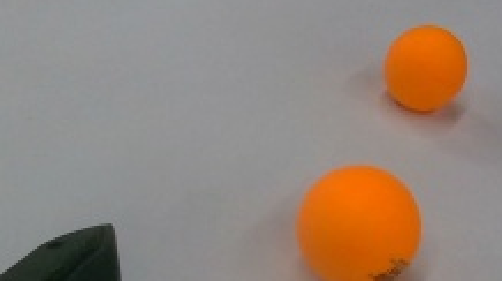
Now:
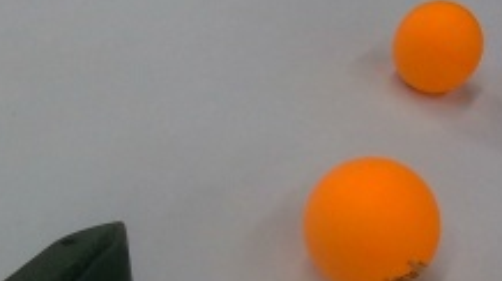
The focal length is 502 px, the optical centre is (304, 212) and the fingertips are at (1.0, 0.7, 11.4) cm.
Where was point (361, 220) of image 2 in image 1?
[349, 221]
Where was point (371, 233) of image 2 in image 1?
[358, 233]
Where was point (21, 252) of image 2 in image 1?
[15, 254]
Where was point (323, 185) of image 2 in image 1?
[315, 190]
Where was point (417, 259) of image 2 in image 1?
[400, 257]
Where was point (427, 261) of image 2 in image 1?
[408, 260]
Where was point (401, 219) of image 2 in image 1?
[387, 222]
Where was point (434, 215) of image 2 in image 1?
[416, 219]
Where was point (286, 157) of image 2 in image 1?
[281, 166]
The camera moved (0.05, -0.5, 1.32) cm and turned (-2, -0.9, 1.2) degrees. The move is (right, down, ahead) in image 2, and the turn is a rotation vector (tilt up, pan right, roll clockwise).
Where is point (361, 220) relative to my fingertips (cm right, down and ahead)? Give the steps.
Same point in image 1: (349, 221)
Lens distortion: small
With the camera's turn undone = (349, 221) rotated by (2, 0.9, -1.2) degrees = (357, 202)
Disparity in y = 202 − 220 = -18 px
Pixels from centre = 202 − 212 = -10 px
Depth = (focal length × move down − pixels from centre × move ahead) / disparity = (502 × (-0.5) − (-10) × 1.32) / (-18) = (-251 − (-13.2)) / (-18) = -237.8 / (-18) = 13.2 cm
Right of the camera = (x − centre x) × depth / focal length = (361 − 304) × 13.2 / 502 = 1.5 cm
Down from the camera = (y − centre y) × depth / focal length = (220 − 212) × 13.2 / 502 = 0.2 cm
Offset = (right, down, depth) − fingertips = (1.5, 0.2, 13.2) − (1.0, 0.7, 11.4) = (0.5, -0.5, 1.8) cm
Between the fingers? no
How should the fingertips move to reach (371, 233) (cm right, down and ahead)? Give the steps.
Same point in image 1: (358, 233)
Lens distortion: small
With the camera's turn undone = (358, 233) rotated by (2, 0.9, -1.2) degrees = (366, 214)
Disparity in y = 214 − 233 = -19 px
Pixels from centre = 214 − 212 = 2 px
Depth = (focal length × move down − pixels from centre × move ahead) / disparity = (502 × (-0.5) − 2 × 1.32) / (-19) = (-251 − 2.64) / (-19) = -253.64 / (-19) = 13.3 cm
Right of the camera = (x − centre x) × depth / focal length = (371 − 304) × 13.3 / 502 = 1.8 cm
Down from the camera = (y − centre y) × depth / focal length = (233 − 212) × 13.3 / 502 = 0.6 cm
Offset = (right, down, depth) − fingertips = (1.8, 0.6, 13.3) − (1.0, 0.7, 11.4) = (0.8, -0.1, 1.9) cm
Between the fingers? no
